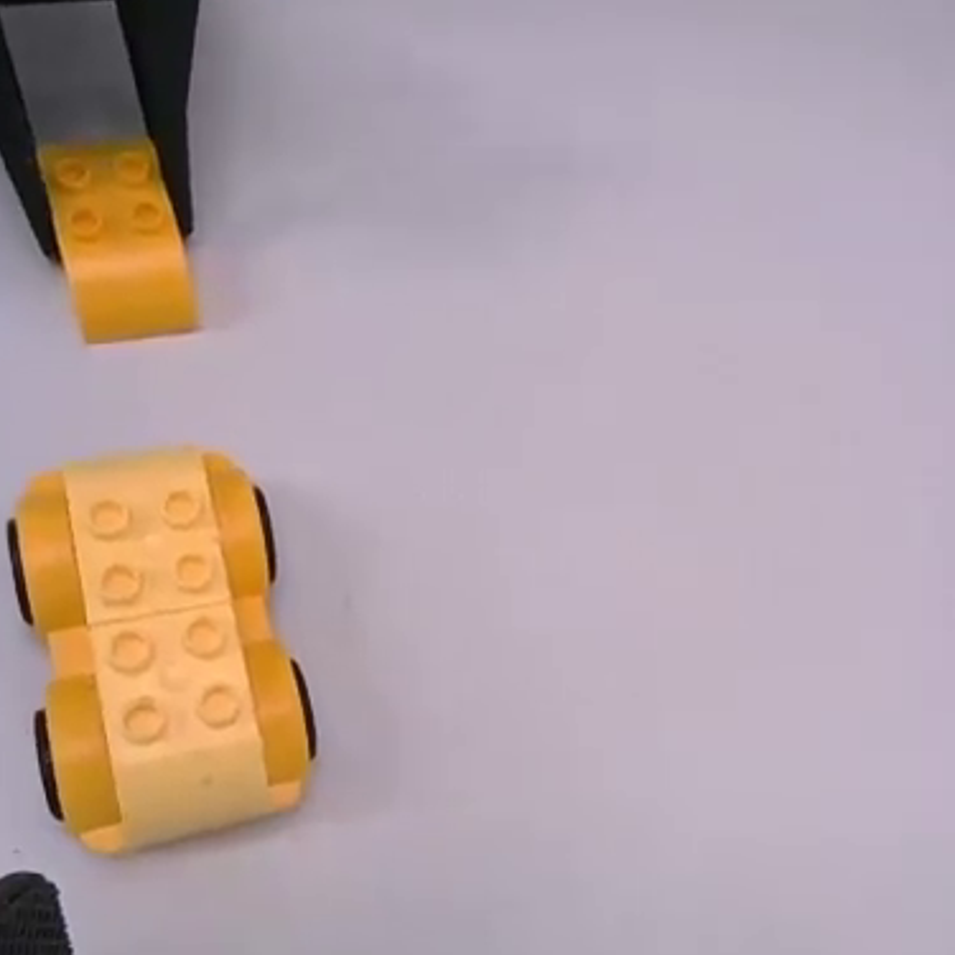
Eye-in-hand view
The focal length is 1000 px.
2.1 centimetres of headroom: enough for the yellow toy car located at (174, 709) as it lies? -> no
